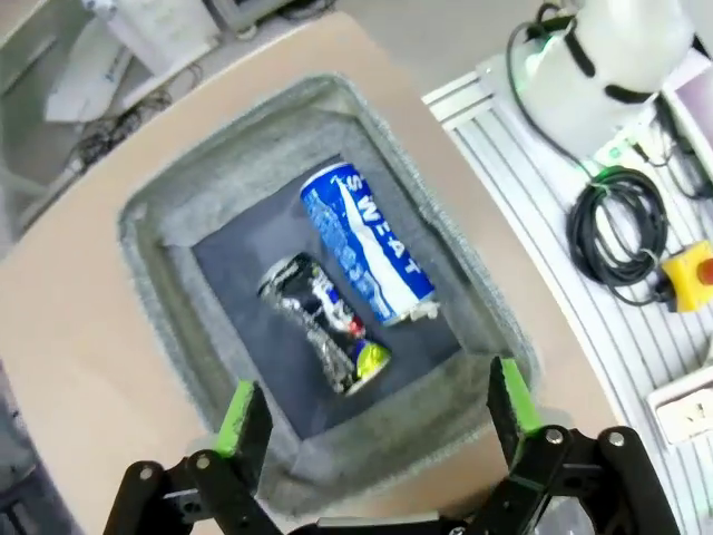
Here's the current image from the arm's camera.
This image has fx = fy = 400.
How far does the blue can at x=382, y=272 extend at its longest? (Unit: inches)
Approx. 5.1 inches.
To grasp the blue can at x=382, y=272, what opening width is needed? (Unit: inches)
Approx. 1.7 inches.
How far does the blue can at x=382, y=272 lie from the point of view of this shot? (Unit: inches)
Approx. 11.2 inches.
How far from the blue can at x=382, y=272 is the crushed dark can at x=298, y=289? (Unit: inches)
Approx. 2.5 inches.
